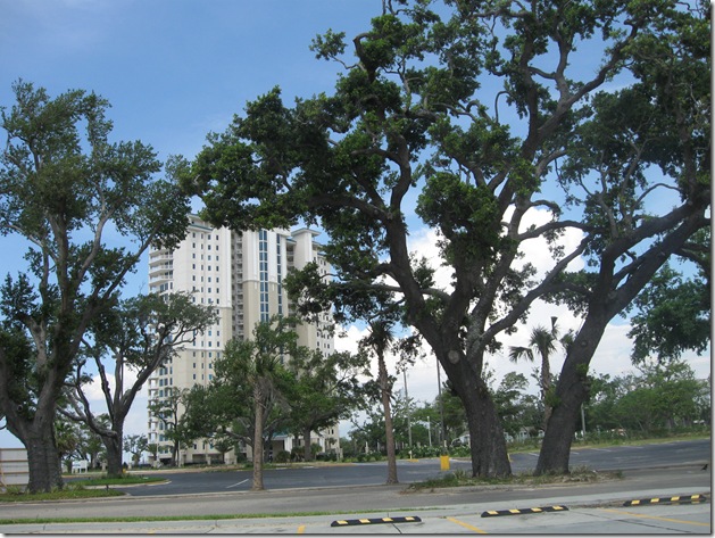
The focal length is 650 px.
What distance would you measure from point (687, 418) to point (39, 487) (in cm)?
7258

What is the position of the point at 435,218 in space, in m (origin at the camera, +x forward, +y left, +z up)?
(20.80, -2.49, 1.59)

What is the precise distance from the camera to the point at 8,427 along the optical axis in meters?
28.2

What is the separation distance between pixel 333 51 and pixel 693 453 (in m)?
26.7

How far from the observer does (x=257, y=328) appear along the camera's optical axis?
6550 centimetres

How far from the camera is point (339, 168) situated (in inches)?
848

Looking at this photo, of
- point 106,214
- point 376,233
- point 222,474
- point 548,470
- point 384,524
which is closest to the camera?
point 384,524

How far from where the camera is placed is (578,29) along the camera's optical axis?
70.8ft

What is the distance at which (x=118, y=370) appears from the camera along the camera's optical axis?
45.5 metres

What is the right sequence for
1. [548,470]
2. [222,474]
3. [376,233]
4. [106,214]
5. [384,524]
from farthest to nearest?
[222,474]
[106,214]
[376,233]
[548,470]
[384,524]

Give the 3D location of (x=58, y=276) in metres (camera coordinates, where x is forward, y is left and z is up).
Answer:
(28.06, 12.82, -0.34)

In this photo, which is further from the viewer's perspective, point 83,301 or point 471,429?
point 83,301

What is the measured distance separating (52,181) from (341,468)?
3903cm

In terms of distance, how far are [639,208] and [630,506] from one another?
14558 mm

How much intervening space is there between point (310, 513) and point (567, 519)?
565cm

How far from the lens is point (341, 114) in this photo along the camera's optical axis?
2255 centimetres

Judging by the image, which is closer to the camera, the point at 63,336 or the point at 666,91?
the point at 666,91

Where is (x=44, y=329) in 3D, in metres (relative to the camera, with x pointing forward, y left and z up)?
(29.48, 14.08, -2.71)

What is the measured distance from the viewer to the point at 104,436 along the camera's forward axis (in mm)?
44031

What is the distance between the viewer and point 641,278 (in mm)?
22500

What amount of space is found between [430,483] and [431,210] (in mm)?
9020

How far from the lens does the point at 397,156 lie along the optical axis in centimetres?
2316

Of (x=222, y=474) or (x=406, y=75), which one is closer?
(x=406, y=75)
